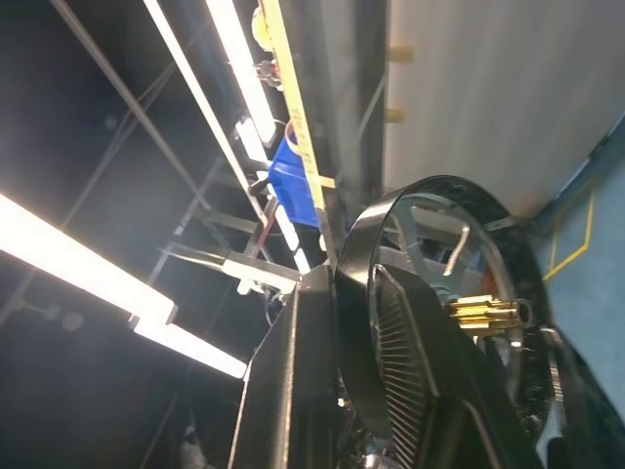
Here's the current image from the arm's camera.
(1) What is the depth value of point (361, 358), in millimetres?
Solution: about 94 mm
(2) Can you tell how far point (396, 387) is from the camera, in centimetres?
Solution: about 7.7 cm
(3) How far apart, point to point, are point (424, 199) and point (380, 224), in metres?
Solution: about 0.053 m
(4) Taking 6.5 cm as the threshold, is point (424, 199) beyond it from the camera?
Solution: yes
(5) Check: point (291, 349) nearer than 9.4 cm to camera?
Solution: yes
